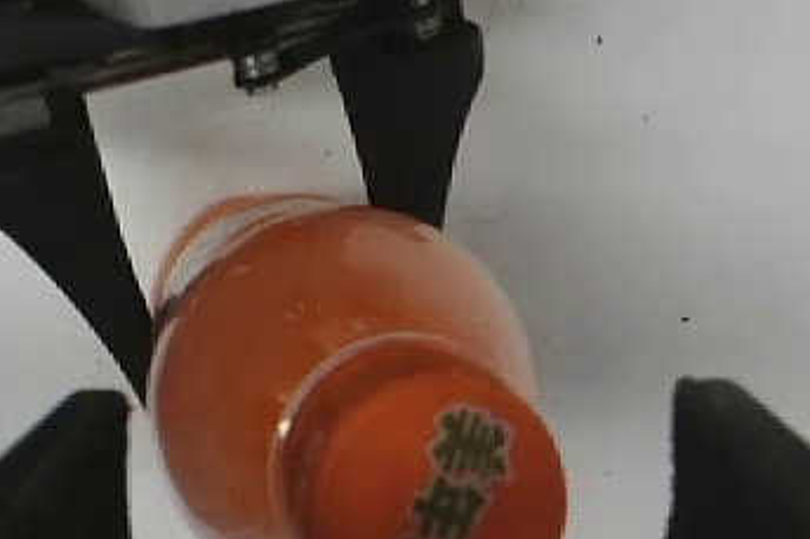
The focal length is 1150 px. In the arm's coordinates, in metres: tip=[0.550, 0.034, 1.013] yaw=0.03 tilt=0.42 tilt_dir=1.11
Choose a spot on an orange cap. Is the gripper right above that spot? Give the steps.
Orange cap: at (432, 486)
Going straight down, the gripper lands at: (408, 479)
Gap right in the image ≈ 0.002 m
Gap up in the image ≈ -0.001 m
Image right, in the arm's axes = (cos(yaw), sin(yaw)) = (cos(0.03), sin(0.03)) = (1.000, 0.030)
Image up, in the arm's axes = (-sin(yaw), cos(yaw)) = (-0.030, 1.000)
Move = gap right × image right + gap up × image up = 0.002 × (1.000, 0.030) + (-0.001) × (-0.030, 1.000) = (0.002, -0.001) m
New position = tip + move = (0.550, 0.034) + (0.002, -0.001) = (0.552, 0.033) m
Length of the move = √(0.002² + (-0.001)²) = 0.002 m
Lined up (within 0.02 m)? 0.002 < 0.02, so yes
